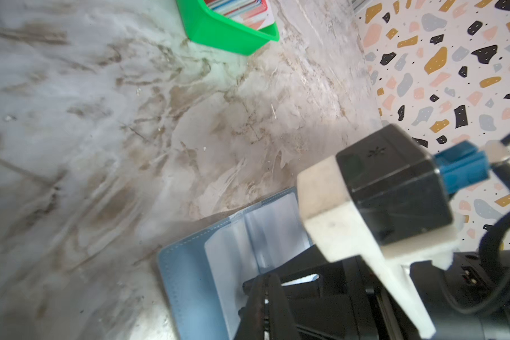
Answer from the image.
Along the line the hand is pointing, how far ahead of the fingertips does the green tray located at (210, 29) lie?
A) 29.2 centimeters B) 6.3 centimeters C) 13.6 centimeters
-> C) 13.6 centimeters
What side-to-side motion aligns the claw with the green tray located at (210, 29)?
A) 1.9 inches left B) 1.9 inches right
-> A) 1.9 inches left
